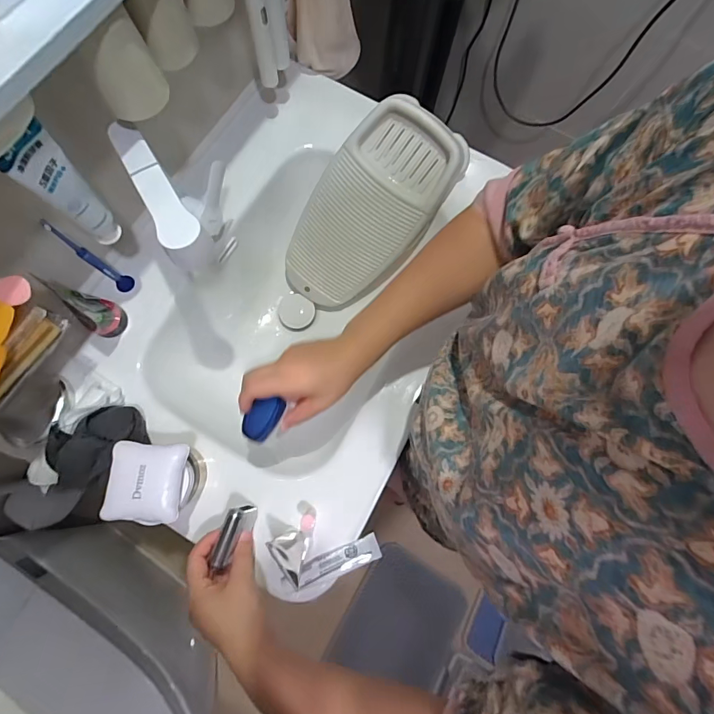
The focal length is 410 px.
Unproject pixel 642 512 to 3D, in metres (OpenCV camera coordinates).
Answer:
(0.126, 0.067, 0.194)

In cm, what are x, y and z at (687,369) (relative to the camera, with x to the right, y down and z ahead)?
(14.6, 0.4, 18.8)

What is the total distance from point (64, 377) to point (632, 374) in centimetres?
63.1

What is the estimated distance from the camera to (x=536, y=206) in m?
0.34

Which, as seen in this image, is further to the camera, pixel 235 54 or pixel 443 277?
pixel 235 54

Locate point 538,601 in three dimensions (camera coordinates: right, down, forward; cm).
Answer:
(10.5, 14.0, 25.7)

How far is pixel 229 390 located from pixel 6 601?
0.73 metres

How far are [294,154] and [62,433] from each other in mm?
523

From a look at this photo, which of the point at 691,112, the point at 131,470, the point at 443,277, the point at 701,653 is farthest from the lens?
the point at 131,470

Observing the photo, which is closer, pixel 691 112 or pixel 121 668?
pixel 691 112

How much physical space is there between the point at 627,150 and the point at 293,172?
539 mm

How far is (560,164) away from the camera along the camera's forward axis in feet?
1.05

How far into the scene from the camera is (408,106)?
1.904 feet

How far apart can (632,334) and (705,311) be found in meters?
0.03

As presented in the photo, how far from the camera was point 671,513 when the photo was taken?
0.18 m

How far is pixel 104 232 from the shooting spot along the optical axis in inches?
17.60

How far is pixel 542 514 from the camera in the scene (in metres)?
0.24

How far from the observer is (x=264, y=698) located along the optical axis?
37.3 cm

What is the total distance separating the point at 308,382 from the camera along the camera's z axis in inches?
17.01

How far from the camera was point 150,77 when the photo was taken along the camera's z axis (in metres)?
0.37

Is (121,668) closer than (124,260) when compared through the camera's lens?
No

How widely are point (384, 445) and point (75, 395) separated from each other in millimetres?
417

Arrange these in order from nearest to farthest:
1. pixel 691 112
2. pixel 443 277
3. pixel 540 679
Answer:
pixel 691 112
pixel 540 679
pixel 443 277
